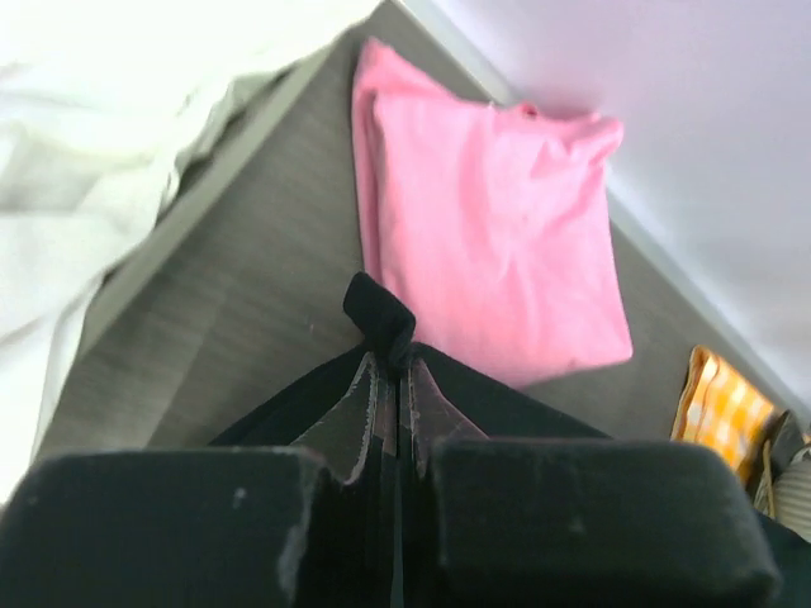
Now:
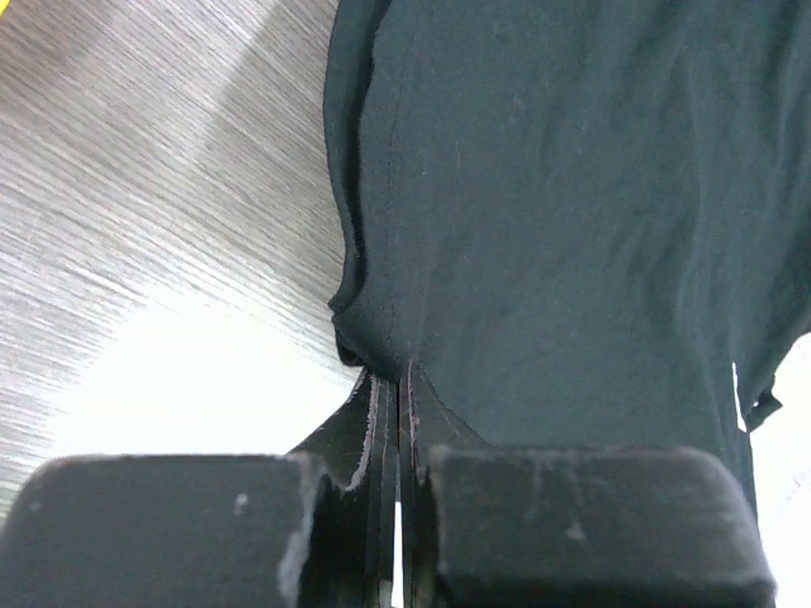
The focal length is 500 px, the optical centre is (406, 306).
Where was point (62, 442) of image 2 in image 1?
out of view
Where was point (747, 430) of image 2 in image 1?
out of view
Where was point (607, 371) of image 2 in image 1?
out of view
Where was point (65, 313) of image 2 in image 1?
out of view
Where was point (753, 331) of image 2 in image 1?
out of view
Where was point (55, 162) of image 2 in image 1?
out of view
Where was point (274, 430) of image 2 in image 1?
out of view
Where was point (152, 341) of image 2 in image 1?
out of view
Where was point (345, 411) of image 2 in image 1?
on the gripper
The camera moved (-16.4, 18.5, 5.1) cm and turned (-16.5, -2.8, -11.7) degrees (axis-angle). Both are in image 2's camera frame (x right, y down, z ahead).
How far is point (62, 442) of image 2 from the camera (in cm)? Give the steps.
Same point in image 1: out of view, so can't triangulate
Estimated depth ~ 21.1 cm
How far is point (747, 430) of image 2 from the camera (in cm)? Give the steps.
Same point in image 1: out of view, so can't triangulate
Estimated depth ~ 47.2 cm
